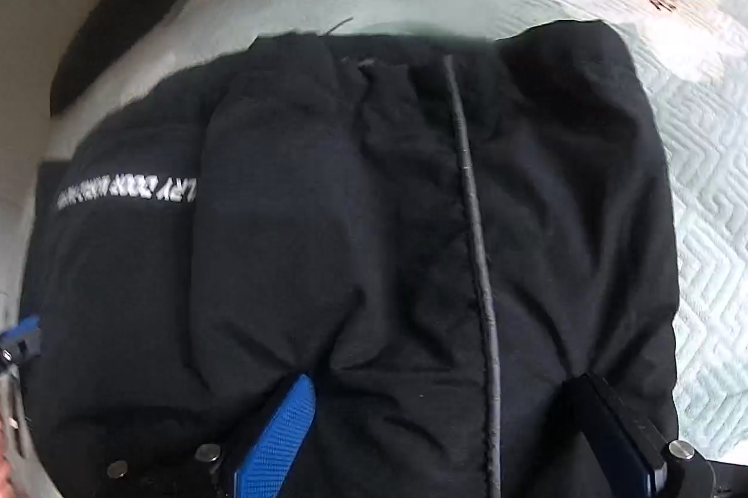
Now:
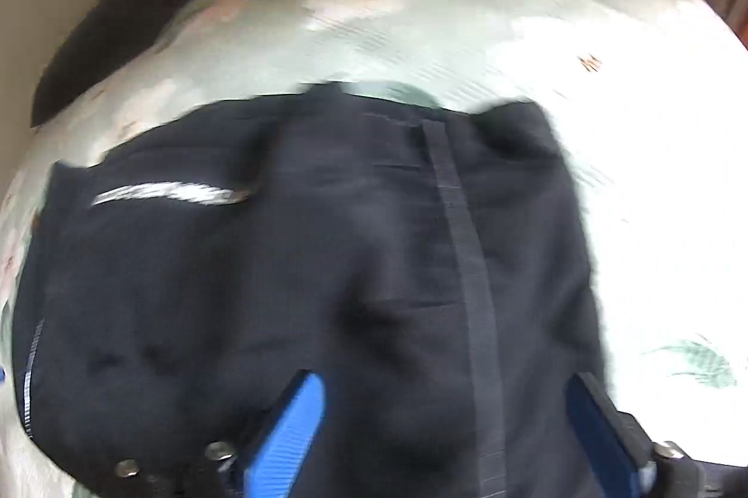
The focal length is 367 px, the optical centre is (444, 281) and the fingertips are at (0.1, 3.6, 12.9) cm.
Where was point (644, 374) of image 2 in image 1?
[727, 422]
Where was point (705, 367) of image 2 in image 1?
out of view
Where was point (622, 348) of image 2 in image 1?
[705, 388]
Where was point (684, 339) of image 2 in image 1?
out of view
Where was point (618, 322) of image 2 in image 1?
[705, 354]
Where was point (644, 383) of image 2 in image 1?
[726, 432]
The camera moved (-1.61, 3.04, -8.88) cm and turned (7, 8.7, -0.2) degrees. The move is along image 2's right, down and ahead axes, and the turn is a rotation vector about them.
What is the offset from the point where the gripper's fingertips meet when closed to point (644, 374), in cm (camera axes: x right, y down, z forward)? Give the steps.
Match in image 1: (727, 422)
Lens distortion: too large to triangulate
Estimated depth ≈ 25.9 cm
Right of the camera ≈ 16.3 cm
Down from the camera ≈ 7.6 cm
From the fingertips = (right, down, depth) - fingertips = (16.3, 7.6, 25.9) - (0.1, 3.6, 12.9) = (16.2, 4.0, 13.0) cm
Would the fingertips close on that exact spot? no
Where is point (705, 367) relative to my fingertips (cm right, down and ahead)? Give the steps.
Match in image 1: out of view, so can't triangulate
Estimated depth ≈ 25.7 cm
Right of the camera ≈ 23.1 cm
Down from the camera ≈ 7.6 cm
From the fingertips = (right, down, depth) - fingertips = (23.1, 7.6, 25.7) - (0.1, 3.6, 12.9) = (23.0, 4.0, 12.8) cm
Would the fingertips close on that exact spot? no
